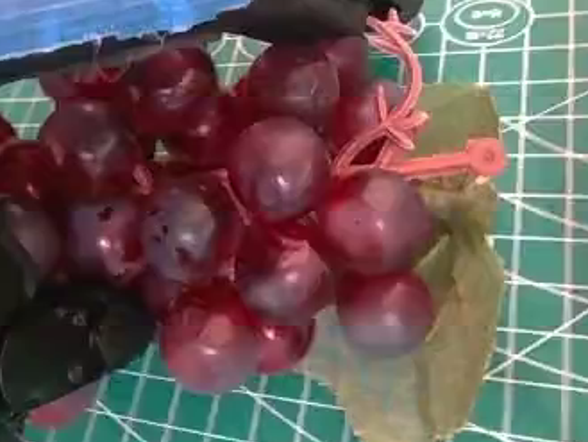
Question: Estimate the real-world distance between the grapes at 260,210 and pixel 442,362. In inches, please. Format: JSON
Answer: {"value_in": 1.7}

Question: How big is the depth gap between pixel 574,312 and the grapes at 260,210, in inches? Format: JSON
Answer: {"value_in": 1.0}

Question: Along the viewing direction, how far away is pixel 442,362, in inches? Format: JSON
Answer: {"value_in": 5.0}

